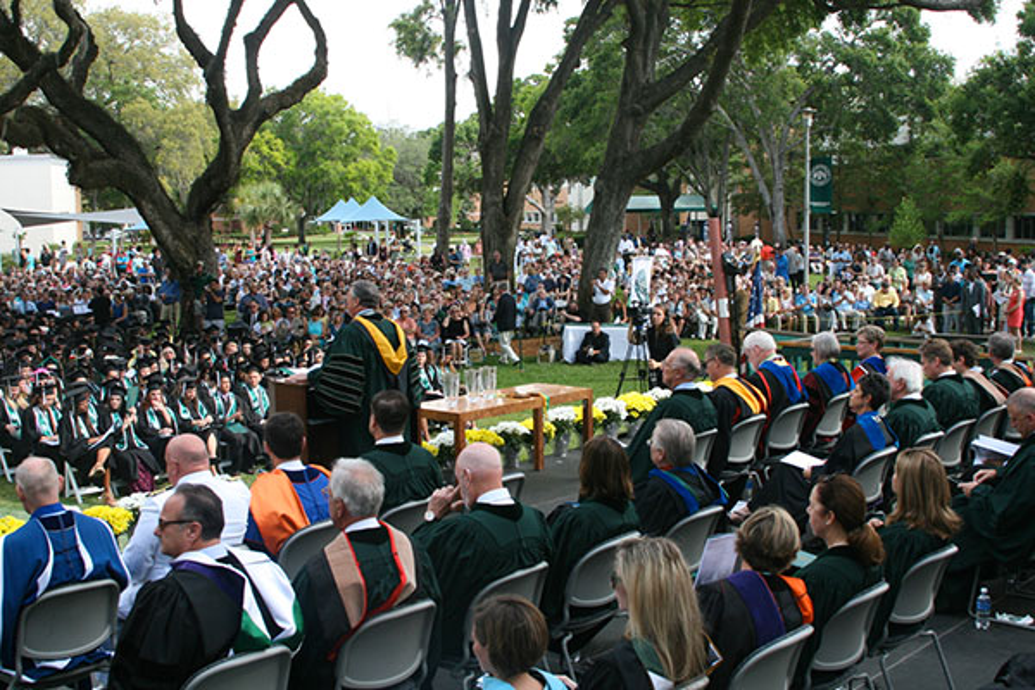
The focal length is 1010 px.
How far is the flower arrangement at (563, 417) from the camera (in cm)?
1068.8
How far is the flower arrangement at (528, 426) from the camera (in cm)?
1055.9
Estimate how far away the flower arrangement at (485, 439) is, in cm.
989.1
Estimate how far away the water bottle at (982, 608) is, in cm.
630.9
